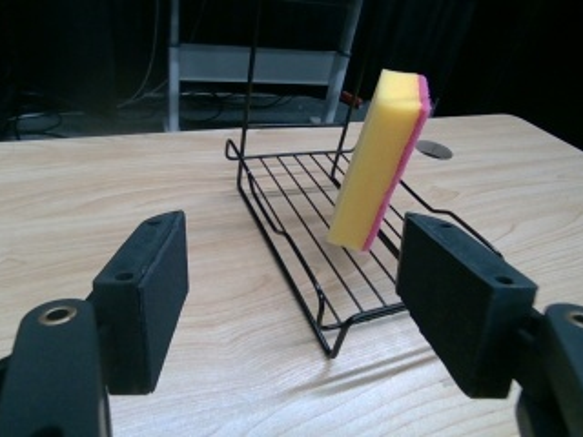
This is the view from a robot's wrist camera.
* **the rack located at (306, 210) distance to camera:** 372 mm
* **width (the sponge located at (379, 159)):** 30 mm
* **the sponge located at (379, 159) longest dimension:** 123 mm
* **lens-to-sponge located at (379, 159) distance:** 238 mm
